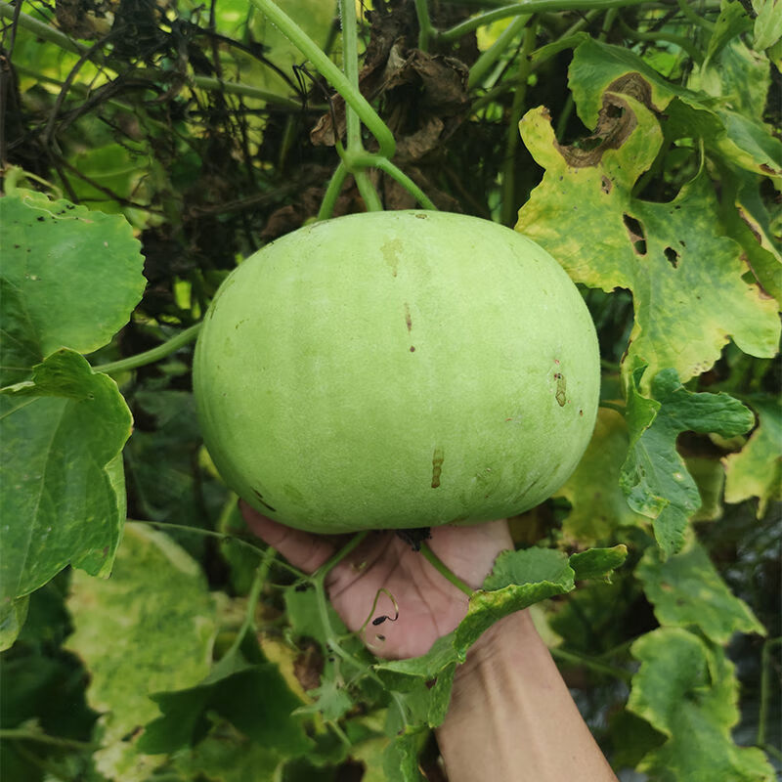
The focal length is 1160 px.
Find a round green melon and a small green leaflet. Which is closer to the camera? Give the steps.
Round green melon: pixel (396, 372), depth ≈ 52.5 cm
Small green leaflet: pixel (661, 456), depth ≈ 60.0 cm
Depths: 52.5 < 60.0
Answer: round green melon
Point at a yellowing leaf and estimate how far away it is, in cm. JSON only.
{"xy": [694, 595], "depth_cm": 74.6}
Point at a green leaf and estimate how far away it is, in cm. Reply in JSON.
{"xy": [141, 635], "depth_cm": 70.3}
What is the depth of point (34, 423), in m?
0.581
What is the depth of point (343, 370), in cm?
52.8
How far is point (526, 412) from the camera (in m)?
0.541
